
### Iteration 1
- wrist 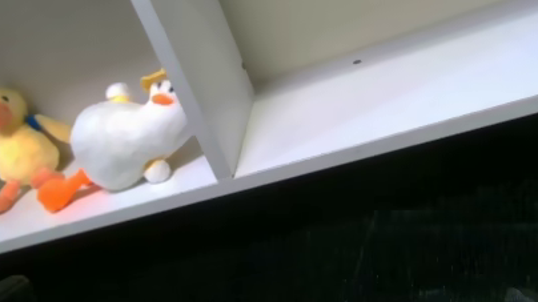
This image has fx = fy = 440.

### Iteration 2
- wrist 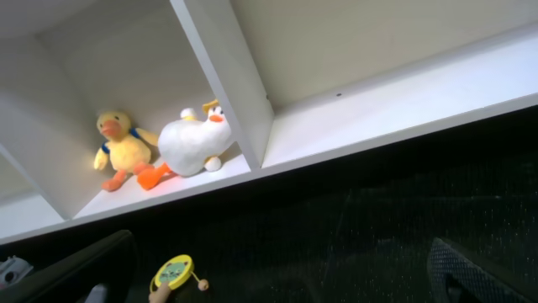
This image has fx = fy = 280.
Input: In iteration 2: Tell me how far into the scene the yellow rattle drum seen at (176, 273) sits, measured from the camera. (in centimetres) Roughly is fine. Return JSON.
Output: {"result_cm": 34}
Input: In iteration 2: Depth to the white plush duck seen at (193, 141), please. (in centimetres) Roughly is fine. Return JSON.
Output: {"result_cm": 35}
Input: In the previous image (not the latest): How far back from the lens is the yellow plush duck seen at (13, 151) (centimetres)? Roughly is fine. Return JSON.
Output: {"result_cm": 43}
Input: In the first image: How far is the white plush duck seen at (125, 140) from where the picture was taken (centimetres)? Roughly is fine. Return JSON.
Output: {"result_cm": 34}
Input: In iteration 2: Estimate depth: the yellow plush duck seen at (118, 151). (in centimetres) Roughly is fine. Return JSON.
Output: {"result_cm": 45}
